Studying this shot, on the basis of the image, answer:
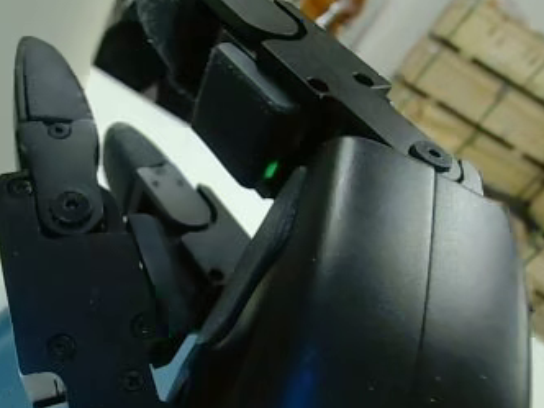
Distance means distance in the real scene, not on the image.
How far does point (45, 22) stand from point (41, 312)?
146 mm

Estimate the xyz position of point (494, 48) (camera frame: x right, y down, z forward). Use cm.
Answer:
(108.7, -76.8, 279.5)

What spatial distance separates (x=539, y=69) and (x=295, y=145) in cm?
306.8

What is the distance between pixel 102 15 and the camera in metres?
0.195

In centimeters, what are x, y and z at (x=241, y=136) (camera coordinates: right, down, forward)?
(-0.6, -1.3, 9.6)

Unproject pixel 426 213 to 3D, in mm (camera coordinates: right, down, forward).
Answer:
(20, 2, 71)

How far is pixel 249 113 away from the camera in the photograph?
0.093m

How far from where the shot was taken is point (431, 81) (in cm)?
285.6

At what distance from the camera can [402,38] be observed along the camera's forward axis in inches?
115.74

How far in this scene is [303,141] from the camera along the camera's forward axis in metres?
0.095

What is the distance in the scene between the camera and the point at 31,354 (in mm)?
65

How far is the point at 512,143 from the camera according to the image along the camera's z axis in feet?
9.437

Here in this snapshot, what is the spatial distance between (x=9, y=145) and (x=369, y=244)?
18.1cm

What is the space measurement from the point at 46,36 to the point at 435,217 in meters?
0.165

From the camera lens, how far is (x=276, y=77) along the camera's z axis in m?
0.095

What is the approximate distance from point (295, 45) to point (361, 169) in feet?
0.128

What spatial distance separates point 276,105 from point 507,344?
0.051 meters

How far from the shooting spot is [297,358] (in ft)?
0.171
